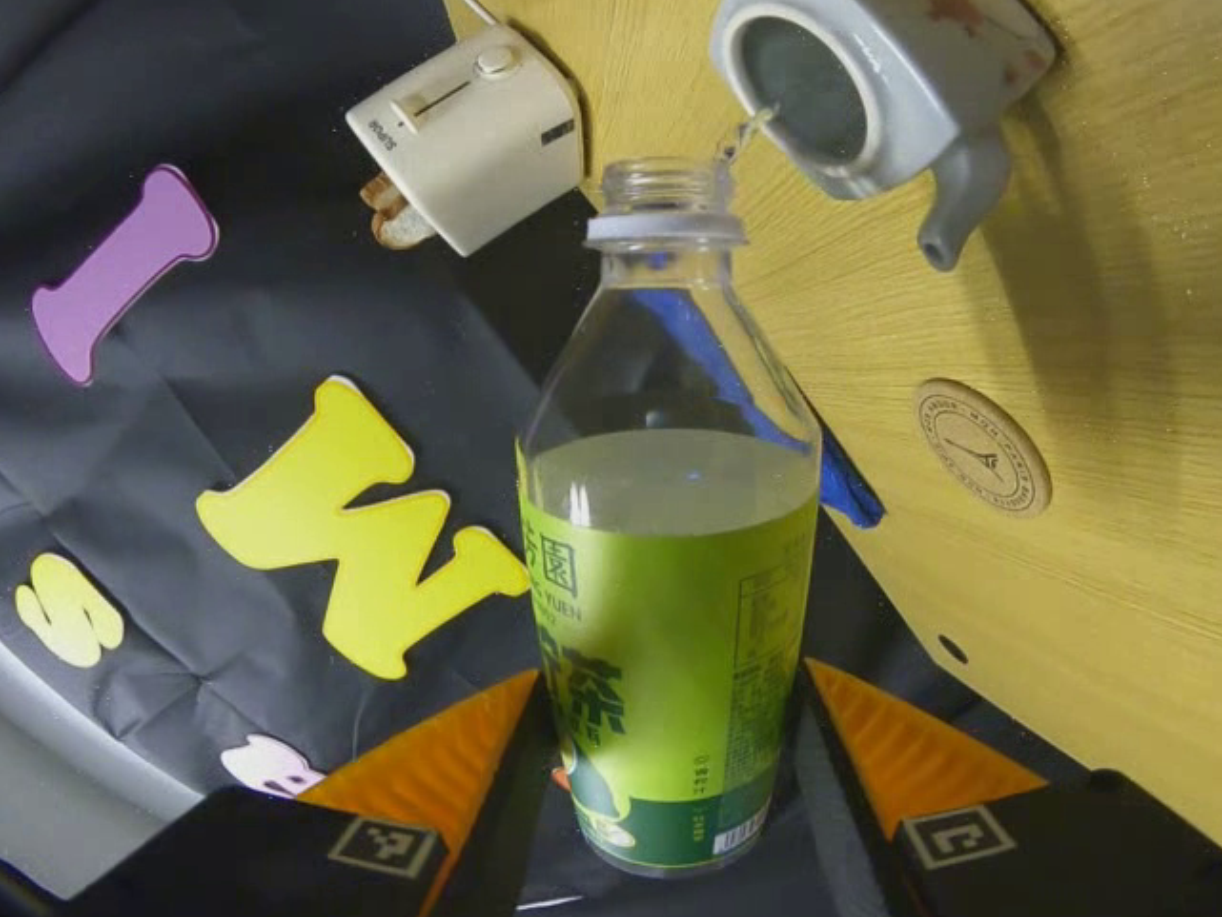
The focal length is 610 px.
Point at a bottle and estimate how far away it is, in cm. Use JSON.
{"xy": [668, 443], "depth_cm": 9.7}
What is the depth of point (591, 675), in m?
0.103
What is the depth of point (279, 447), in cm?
57.6
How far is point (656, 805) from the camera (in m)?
0.106
